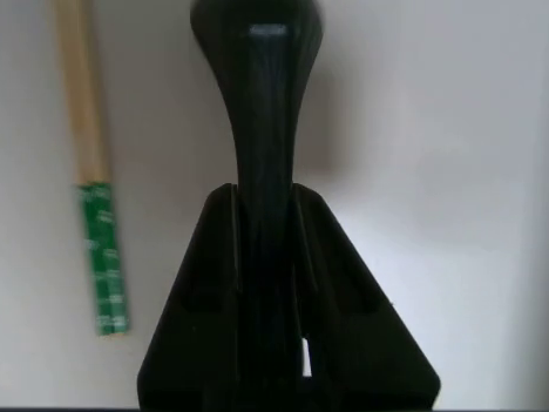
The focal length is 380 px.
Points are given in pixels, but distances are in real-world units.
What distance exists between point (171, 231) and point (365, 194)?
9.0 centimetres

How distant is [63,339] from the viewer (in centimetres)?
18.3

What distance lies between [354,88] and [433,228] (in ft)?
0.242

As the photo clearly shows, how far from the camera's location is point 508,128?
0.176 m

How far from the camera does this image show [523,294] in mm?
193

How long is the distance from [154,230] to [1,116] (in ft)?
0.272

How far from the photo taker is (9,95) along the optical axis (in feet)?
0.503

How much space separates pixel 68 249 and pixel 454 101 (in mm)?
186

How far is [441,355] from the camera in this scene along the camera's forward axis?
0.199 m

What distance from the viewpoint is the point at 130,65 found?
0.514 feet

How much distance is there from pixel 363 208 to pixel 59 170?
139mm

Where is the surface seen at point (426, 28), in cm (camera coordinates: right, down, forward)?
(6.2, -7.3, 16.5)

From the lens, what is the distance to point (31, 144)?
15.9 centimetres

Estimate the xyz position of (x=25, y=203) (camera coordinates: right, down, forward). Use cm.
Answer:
(-11.5, -0.1, 16.5)

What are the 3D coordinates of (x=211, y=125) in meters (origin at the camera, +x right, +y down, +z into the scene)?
(-0.028, -0.035, 0.165)

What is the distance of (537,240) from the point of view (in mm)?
188

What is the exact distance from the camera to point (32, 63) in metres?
0.152

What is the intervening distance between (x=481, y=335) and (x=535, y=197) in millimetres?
71
